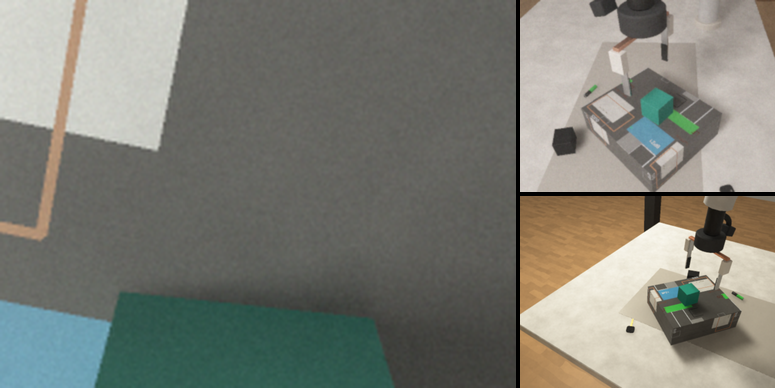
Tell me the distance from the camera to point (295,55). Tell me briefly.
The camera is separated from point (295,55) by 18.4 centimeters.

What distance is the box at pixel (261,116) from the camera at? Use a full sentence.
As far as I can tell, the box at pixel (261,116) is 18.7 centimeters from the camera.

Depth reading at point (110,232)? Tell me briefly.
The camera depth at point (110,232) is 19.1 centimeters.

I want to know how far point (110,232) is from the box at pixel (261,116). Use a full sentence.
The vector from point (110,232) to the box at pixel (261,116) has a length of 3.1 centimeters.

